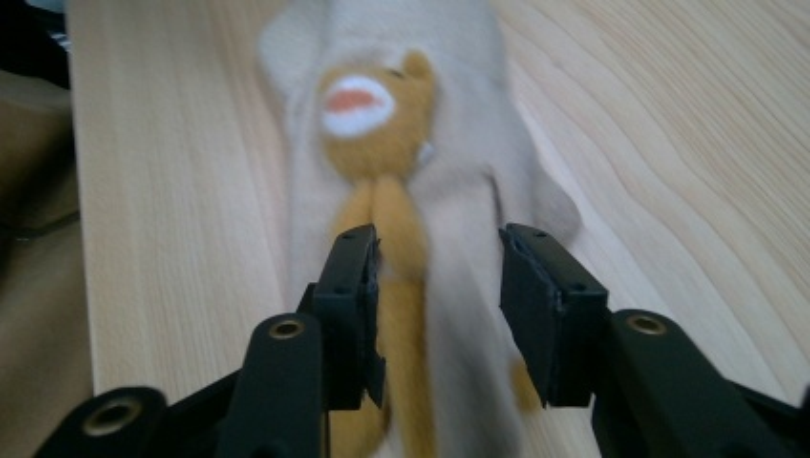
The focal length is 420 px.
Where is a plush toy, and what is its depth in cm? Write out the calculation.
Pixel: (428, 48)
Edges: (294, 241), (574, 207)
Size in pixels = √((574 − 294)² + (241 − 207)²) = 282 px
Actual size ≈ 10.9 cm
Distance = focal length × actual size / size in pixels = 420 × 10.9 / 282 = 16.2 cm
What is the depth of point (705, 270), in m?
0.153
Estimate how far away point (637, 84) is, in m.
0.185
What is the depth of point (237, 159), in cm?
19.5
